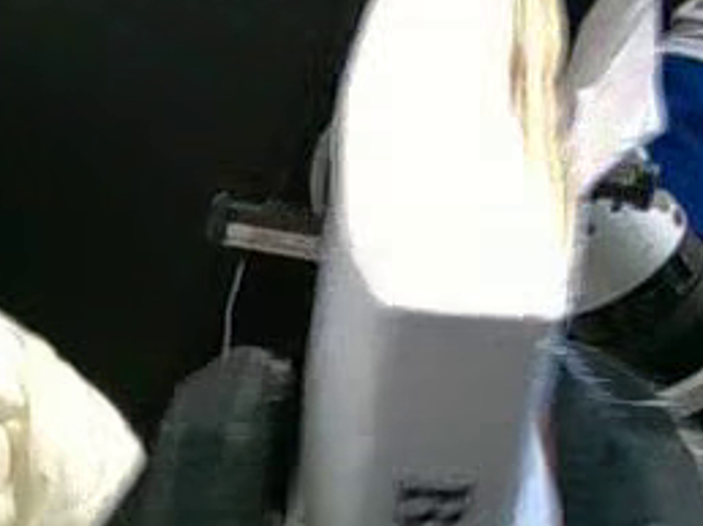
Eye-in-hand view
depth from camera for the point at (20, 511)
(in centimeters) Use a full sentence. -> The depth of the point at (20, 511) is 50.4 cm.
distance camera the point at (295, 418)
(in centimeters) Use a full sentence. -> From the viewpoint of this photo, the point at (295, 418) is 9.6 cm away.
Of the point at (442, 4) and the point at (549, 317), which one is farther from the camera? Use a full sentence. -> Of the point at (549, 317) and the point at (442, 4), the camera is farther from the point at (442, 4).
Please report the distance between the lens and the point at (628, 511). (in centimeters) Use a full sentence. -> The distance from the camera to the point at (628, 511) is 8.7 cm.
